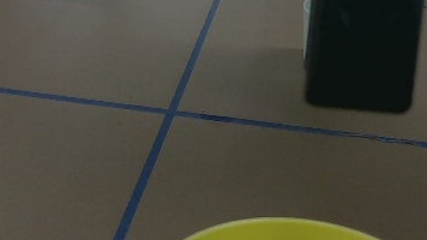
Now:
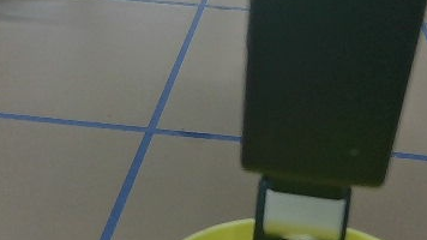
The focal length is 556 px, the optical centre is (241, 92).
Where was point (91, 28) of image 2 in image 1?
[111, 6]
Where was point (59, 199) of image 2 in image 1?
[80, 180]
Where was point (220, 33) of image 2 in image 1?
[241, 14]
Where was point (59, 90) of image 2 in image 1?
[79, 69]
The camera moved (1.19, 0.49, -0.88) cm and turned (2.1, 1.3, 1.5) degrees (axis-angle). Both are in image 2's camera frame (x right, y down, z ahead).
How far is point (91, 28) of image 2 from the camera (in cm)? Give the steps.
In image 1: (111, 6)
Lens distortion: small
Corrected for the turn = (111, 6) rotated by (-2.1, -1.3, -1.5) degrees = (96, 30)
Shift in x = 96 - 91 = 5 px, too small to triangulate
Estimated depth: about 91.0 cm
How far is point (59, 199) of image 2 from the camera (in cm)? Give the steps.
In image 1: (80, 180)
Lens distortion: small
Corrected for the turn = (80, 180) rotated by (-2.1, -1.3, -1.5) degrees = (68, 206)
Shift in x = 68 - 59 = 9 px, too small to triangulate
Estimated depth: about 56.6 cm
